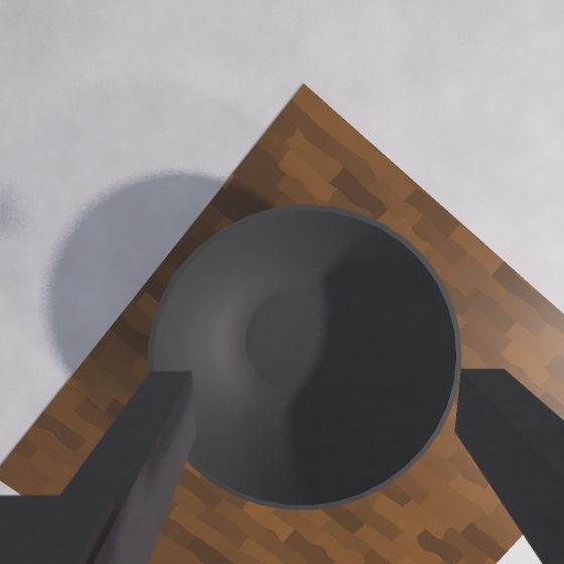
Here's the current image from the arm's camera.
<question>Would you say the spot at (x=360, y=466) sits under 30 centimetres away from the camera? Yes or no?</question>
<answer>Yes</answer>
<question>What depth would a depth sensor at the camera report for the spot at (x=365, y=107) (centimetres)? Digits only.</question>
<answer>25.1</answer>
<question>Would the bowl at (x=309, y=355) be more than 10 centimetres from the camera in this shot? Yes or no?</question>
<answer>Yes</answer>
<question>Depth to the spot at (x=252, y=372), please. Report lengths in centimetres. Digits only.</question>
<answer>26.3</answer>
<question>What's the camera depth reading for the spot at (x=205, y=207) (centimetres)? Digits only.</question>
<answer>25.3</answer>
